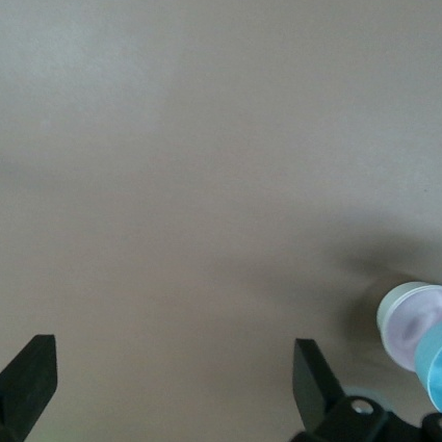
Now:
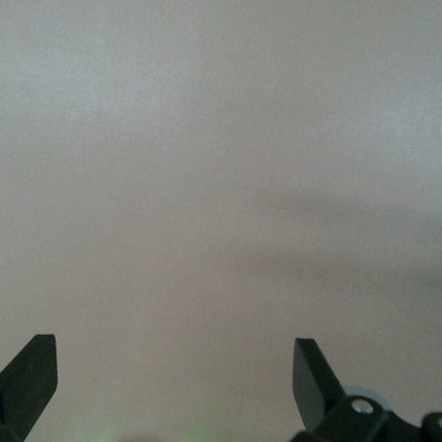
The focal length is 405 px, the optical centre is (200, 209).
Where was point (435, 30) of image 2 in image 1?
[367, 42]
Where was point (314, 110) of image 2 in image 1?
[218, 108]
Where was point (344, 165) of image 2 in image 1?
[243, 178]
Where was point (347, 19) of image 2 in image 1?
[271, 10]
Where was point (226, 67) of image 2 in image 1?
[124, 39]
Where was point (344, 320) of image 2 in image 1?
[218, 353]
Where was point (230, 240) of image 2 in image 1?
[101, 240]
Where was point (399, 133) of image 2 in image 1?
[310, 152]
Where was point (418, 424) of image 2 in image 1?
on the gripper
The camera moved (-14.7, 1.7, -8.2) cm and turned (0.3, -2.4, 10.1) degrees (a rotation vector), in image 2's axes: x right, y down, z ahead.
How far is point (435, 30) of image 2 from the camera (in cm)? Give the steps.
Match in image 1: (367, 42)
Lens distortion: small
With the camera's turn undone = (367, 42) rotated by (-0.3, 2.4, -10.1) degrees = (354, 13)
Shift in x = 354 - 435 = -81 px
Pixels from centre = 354 - 200 = 154 px
Depth = (focal length · move right - pixels from centre · move ahead) / shift = (405 · (-14.7) - 154 · (-8.2)) / (-81) = (-5953.5 - (-1262.8)) / (-81) = -4690.7 / (-81) = 57.9 cm
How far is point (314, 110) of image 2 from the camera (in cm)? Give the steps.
Match in image 1: (218, 108)
Lens distortion: small
With the camera's turn undone = (218, 108) rotated by (-0.3, 2.4, -10.1) degrees = (217, 107)
Shift in x = 217 - 314 = -97 px
Pixels from centre = 217 - 200 = 17 px
Depth = (focal length · move right - pixels from centre · move ahead) / shift = (405 · (-14.7) - 17 · (-8.2)) / (-97) = (-5953.5 - (-139.4)) / (-97) = -5814.1 / (-97) = 59.9 cm
